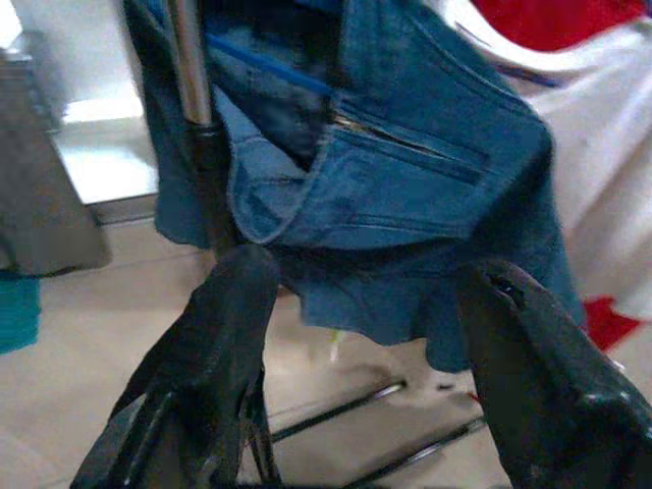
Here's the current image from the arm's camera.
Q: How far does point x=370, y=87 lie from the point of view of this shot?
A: 243 millimetres
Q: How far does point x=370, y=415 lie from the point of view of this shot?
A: 905 millimetres
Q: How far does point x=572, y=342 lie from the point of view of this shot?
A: 65 millimetres
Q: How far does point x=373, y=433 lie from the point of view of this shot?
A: 877 millimetres
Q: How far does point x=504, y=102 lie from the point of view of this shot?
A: 256 millimetres
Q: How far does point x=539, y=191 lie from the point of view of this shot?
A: 289 millimetres
